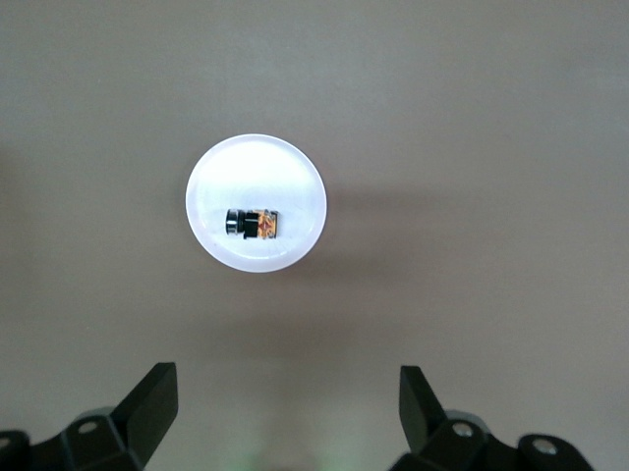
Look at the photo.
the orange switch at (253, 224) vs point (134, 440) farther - the orange switch at (253, 224)
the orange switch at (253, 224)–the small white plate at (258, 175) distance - 6.7 cm
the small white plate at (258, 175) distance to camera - 50.5 cm
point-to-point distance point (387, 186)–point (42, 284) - 50.7 cm
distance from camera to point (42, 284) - 53.9 cm
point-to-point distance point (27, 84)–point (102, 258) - 23.8 cm
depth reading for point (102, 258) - 53.2 cm
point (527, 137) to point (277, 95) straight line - 33.2 cm
